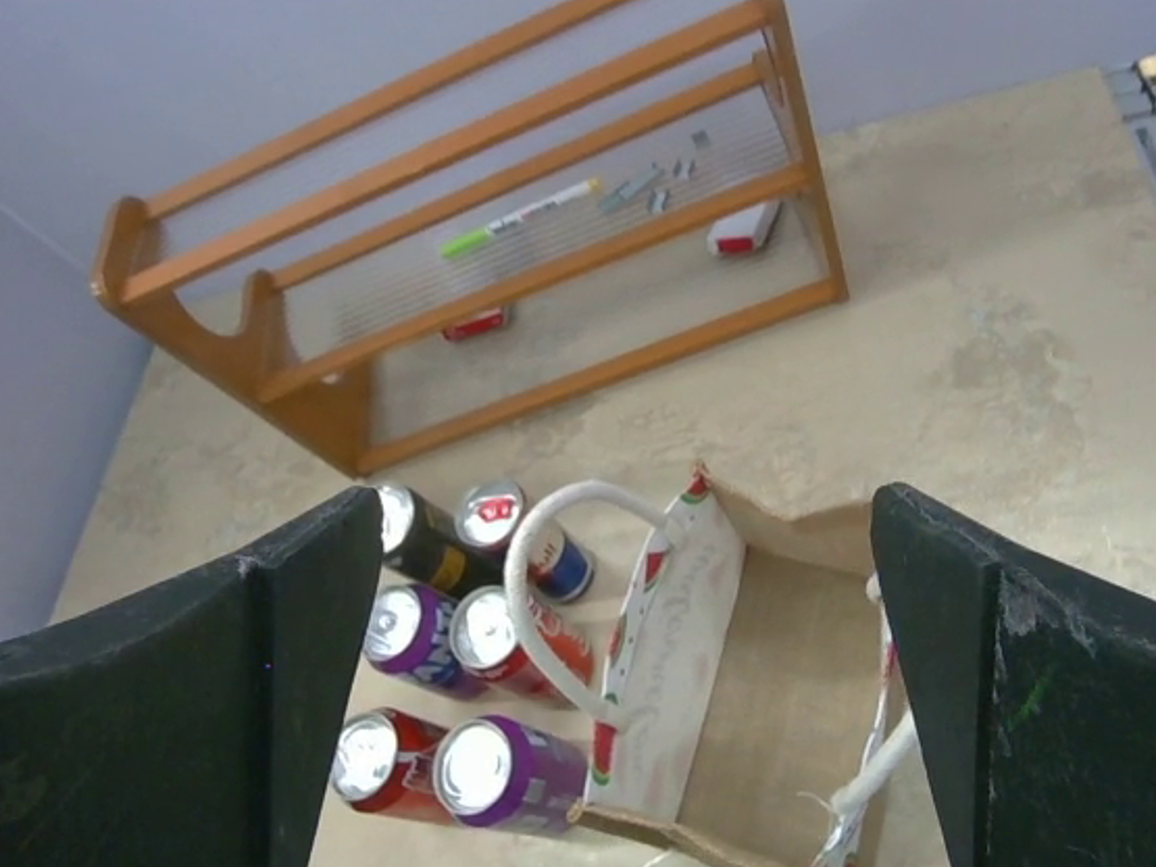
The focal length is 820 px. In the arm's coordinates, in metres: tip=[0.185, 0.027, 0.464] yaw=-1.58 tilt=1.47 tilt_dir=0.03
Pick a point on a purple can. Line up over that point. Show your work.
Purple can: pixel (505, 776)
Going straight down, the gripper lands at: (888, 808)
Offset right in the picture: about -0.209 m
Offset up in the picture: about 0.014 m
Picture right, in the arm's axes = (cos(yaw), sin(yaw)) = (cos(-1.58), sin(-1.58)) = (-0.009, -1.000)
Picture up, in the arm's axes = (-sin(yaw), cos(yaw)) = (1.000, -0.009)
Move = offset right * picture right + offset up * picture up = -0.209 * (-0.009, -1.000) + 0.014 * (1.000, -0.009) = (0.016, 0.209) m
New position = tip + move = (0.185, 0.027) + (0.016, 0.209) = (0.201, 0.236) m
Distance to move = sqrt(0.016^2 + 0.209^2) = 0.210 m
Lined up before the move (within 0.02 m)? 0.210 >= 0.02, so no
